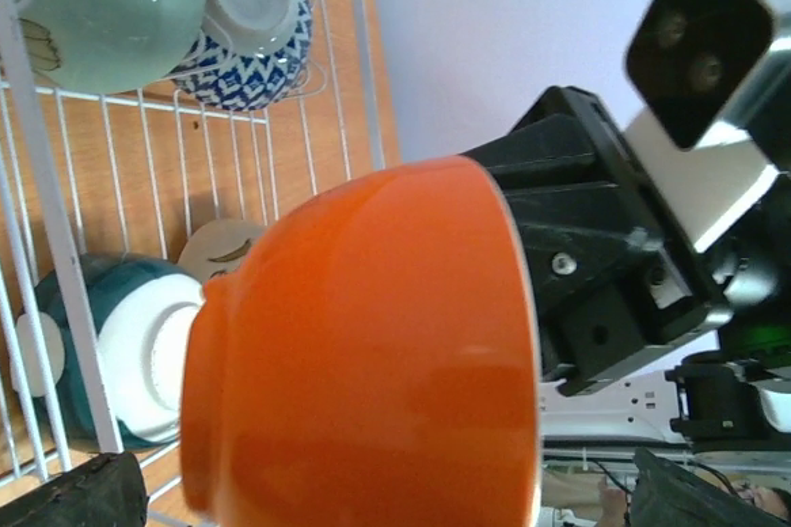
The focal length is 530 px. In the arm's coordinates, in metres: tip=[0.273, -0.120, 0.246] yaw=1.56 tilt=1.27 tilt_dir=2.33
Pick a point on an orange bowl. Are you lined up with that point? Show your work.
Orange bowl: pixel (354, 410)
Where the gripper would land if lowered straight down: left of the image
Error right in the image ≈ -0.020 m, after correcting for the viewing angle (in raw pixels, the point is right of the landing spot)
Error up in the image ≈ 0.012 m
Image right, in the arm's axes = (cos(yaw), sin(yaw)) = (cos(1.56), sin(1.56)) = (0.011, 1.000)
Image up, in the arm's axes = (-sin(yaw), cos(yaw)) = (-1.000, 0.011)
Move = error right · image right + error up · image up = -0.020 · (0.011, 1.000) + 0.012 · (-1.000, 0.011) = (-0.012, -0.020) m
Target = tip + move = (0.273, -0.120) + (-0.012, -0.020) = (0.261, -0.140) m
Distance to move = √((-0.012)² + (-0.020)²) = 0.023 m
Lined up (within 0.02 m)? 0.023 ≥ 0.02, so no
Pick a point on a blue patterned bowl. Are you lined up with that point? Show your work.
Blue patterned bowl: pixel (253, 30)
Where the gripper would land if lowered straight down: left of the image
Error right in the image ≈ 0.119 m
Error up in the image ≈ 0.249 m
Image right, in the arm's axes = (cos(yaw), sin(yaw)) = (cos(1.56), sin(1.56)) = (0.011, 1.000)
Image up, in the arm's axes = (-sin(yaw), cos(yaw)) = (-1.000, 0.011)
Move = error right · image right + error up · image up = 0.119 · (0.011, 1.000) + 0.249 · (-1.000, 0.011) = (-0.248, 0.122) m
Target = tip + move = (0.273, -0.120) + (-0.248, 0.122) = (0.025, 0.002) m
Distance to move = √((-0.248)² + 0.122²) = 0.276 m
Lined up (within 0.02 m)? 0.276 ≥ 0.02, so no
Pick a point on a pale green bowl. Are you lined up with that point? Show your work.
Pale green bowl: pixel (97, 30)
Where the gripper would land if lowered straight down: left of the image
Error right in the image ≈ 0.033 m
Error up in the image ≈ 0.181 m
Image right, in the arm's axes = (cos(yaw), sin(yaw)) = (cos(1.56), sin(1.56)) = (0.011, 1.000)
Image up, in the arm's axes = (-sin(yaw), cos(yaw)) = (-1.000, 0.011)
Move = error right · image right + error up · image up = 0.033 · (0.011, 1.000) + 0.181 · (-1.000, 0.011) = (-0.181, 0.035) m
Target = tip + move = (0.273, -0.120) + (-0.181, 0.035) = (0.092, -0.085) m
Distance to move = √((-0.181)² + 0.035²) = 0.184 m
Lined up (within 0.02 m)? 0.184 ≥ 0.02, so no
